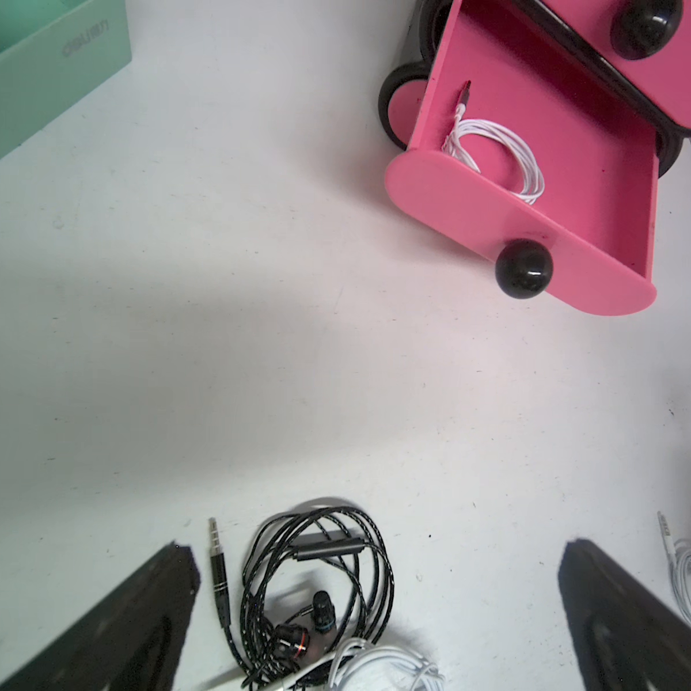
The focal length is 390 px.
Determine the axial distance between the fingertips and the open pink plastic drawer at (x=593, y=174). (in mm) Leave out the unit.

240

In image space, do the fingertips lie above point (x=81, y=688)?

yes

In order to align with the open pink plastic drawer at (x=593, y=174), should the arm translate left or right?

right

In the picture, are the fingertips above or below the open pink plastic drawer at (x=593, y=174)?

below

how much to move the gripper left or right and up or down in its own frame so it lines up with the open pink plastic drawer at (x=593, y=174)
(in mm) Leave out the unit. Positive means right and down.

[155, -63]

